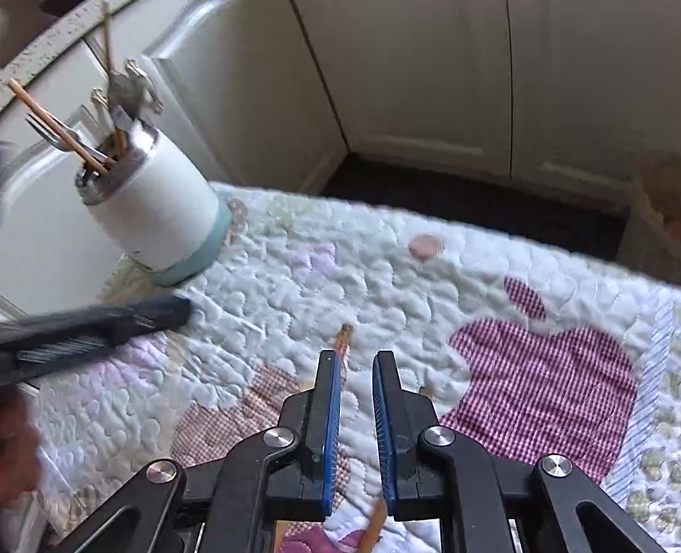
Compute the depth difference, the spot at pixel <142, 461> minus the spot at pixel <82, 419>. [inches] -1.5 in
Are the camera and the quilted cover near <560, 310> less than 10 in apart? yes
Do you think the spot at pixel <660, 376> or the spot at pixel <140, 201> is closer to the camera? the spot at pixel <660, 376>
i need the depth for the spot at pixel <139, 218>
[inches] 10.5 in
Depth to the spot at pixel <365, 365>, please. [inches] 9.3 in
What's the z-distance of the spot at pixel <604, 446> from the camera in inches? 6.4 in
